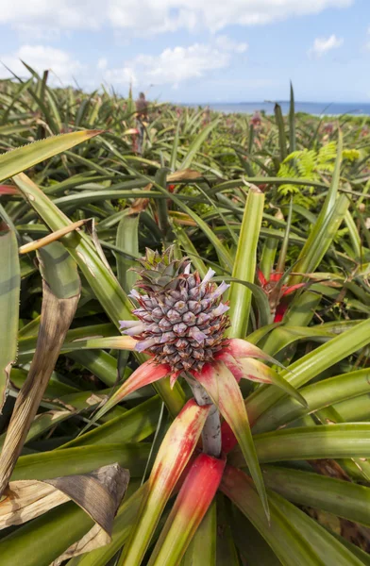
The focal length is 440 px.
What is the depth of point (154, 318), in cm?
32.0
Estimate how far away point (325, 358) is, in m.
0.415
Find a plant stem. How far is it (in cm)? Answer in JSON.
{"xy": [210, 422], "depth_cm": 36.3}
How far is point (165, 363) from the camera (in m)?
0.329
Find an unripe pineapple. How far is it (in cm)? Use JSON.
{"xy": [177, 313], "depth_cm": 31.2}
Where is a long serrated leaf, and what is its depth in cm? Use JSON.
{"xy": [233, 415], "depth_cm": 30.3}
